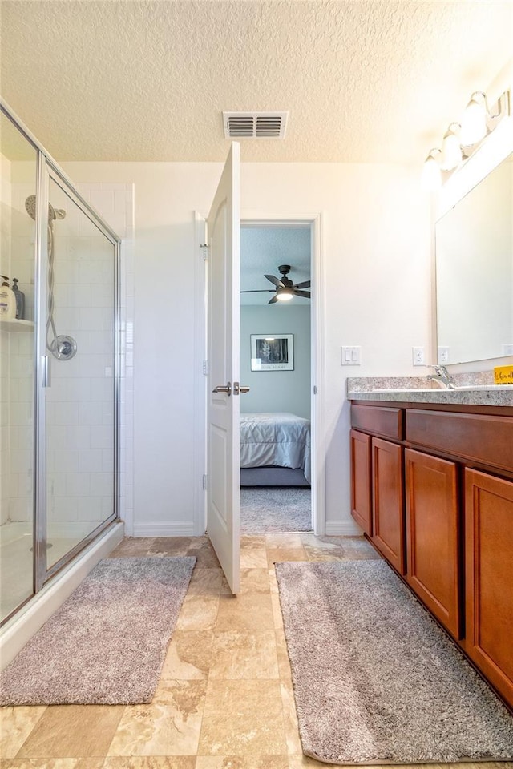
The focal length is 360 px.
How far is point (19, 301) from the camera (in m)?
1.745
